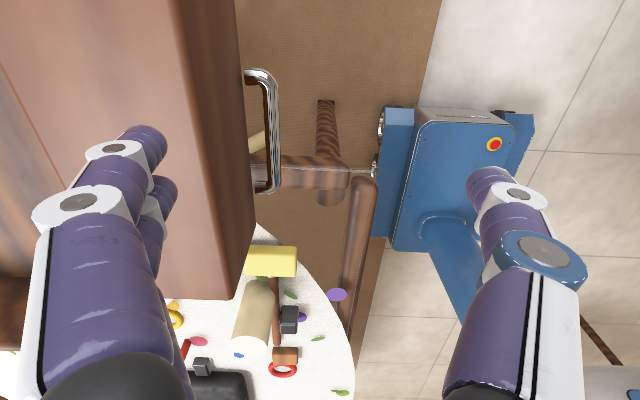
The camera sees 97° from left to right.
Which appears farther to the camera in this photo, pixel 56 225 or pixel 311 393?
pixel 311 393

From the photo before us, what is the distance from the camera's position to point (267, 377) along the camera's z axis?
84.3 cm

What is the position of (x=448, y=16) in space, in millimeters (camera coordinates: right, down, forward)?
(435, -622, 970)

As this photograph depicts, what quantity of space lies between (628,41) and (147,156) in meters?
1.560

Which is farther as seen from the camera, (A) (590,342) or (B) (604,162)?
(A) (590,342)

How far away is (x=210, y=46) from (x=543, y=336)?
0.219 m

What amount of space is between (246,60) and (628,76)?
4.667ft

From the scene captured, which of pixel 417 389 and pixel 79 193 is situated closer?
pixel 79 193

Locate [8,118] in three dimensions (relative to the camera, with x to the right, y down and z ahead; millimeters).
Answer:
(-231, -60, 212)

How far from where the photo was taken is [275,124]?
0.284 meters

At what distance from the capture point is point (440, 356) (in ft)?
7.125

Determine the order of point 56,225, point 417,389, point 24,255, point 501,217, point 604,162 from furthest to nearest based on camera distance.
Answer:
point 417,389
point 604,162
point 24,255
point 501,217
point 56,225

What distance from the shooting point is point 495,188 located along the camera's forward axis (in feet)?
0.351

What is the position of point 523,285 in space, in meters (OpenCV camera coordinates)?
(0.047, 0.020, 0.066)

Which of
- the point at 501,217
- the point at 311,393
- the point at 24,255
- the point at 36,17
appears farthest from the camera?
the point at 311,393

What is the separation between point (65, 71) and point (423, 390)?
10.074 ft

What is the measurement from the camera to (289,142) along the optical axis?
1211mm

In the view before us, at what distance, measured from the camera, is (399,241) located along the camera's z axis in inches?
46.01

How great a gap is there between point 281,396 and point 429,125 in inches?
38.69

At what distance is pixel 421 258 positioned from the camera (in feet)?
5.253

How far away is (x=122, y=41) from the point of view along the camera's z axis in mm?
153

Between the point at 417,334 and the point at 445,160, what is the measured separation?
1.520m

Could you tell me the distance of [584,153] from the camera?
4.085 ft
